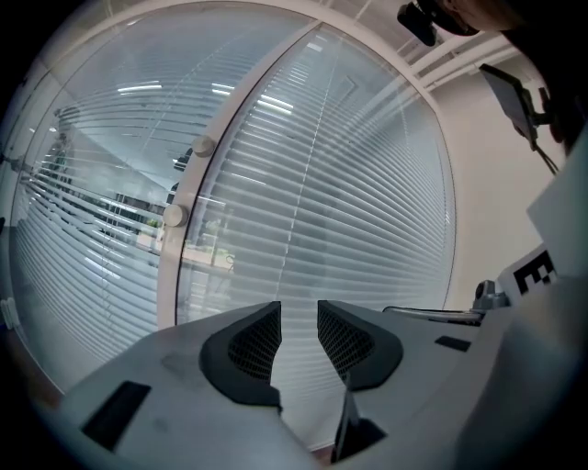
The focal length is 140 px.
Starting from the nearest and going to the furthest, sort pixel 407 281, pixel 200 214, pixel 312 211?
pixel 200 214
pixel 312 211
pixel 407 281

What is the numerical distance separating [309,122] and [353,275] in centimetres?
34.4

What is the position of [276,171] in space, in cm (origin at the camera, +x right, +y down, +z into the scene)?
(-3.4, -10.9, 22.6)

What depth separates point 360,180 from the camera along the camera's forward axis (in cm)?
29.3

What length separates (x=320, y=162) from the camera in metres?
0.256

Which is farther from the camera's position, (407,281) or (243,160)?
(407,281)

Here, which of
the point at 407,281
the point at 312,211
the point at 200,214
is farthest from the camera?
the point at 407,281

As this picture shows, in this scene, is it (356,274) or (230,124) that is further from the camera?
(356,274)

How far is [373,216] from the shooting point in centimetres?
30.4

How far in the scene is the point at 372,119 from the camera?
32.4 centimetres

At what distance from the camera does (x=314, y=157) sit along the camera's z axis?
252mm

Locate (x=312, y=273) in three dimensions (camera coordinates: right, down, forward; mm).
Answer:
(31, 71, 248)

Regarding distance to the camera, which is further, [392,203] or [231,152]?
[392,203]

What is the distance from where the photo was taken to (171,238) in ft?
0.511

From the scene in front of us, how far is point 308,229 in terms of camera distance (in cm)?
24.6

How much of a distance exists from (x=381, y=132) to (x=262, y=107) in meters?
0.362

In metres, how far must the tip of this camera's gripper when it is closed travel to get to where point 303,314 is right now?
0.164

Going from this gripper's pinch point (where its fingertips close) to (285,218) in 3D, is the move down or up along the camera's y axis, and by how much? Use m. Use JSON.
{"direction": "up", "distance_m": 0.081}

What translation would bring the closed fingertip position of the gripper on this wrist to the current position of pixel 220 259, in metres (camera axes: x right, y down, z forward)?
(-0.124, -0.015, 0.085)

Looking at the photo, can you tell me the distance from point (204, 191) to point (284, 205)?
5.06 inches

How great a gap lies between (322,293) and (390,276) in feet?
0.722

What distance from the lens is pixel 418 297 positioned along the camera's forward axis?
397mm

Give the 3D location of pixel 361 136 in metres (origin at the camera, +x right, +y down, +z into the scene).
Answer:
(0.172, -0.259, 0.300)

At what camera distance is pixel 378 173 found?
315 mm

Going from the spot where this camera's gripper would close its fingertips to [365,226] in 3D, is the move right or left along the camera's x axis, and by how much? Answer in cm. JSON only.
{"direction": "right", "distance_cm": 14.8}

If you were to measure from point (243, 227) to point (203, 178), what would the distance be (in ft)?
0.313

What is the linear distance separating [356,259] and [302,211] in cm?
15.8
